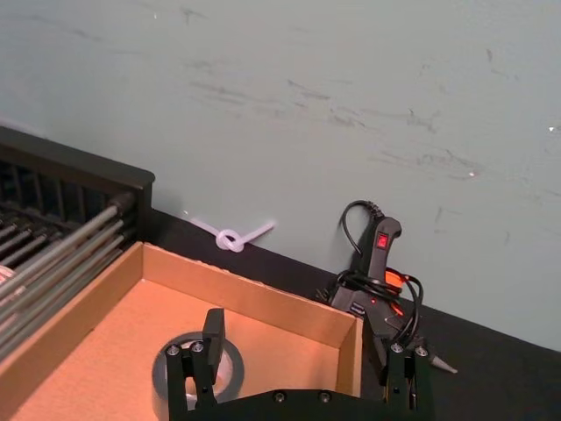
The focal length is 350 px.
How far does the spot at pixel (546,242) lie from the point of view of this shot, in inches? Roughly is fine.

12 in

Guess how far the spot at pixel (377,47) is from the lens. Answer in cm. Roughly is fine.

27 cm

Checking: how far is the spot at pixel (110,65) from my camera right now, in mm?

353 mm

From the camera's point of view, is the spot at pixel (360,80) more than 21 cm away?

yep

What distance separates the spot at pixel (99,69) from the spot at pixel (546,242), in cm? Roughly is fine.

46 cm

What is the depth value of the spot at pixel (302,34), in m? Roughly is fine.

0.28 m

